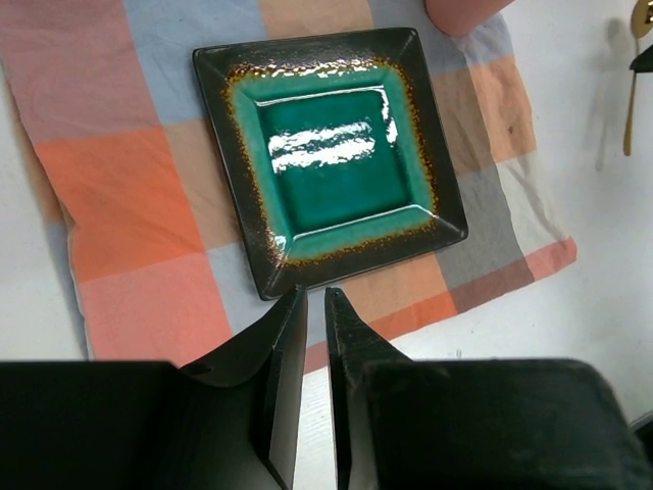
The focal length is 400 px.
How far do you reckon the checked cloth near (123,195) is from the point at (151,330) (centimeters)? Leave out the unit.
10.3
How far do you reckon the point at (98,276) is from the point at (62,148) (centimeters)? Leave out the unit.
9.5
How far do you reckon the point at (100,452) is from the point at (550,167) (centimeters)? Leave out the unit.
50.7
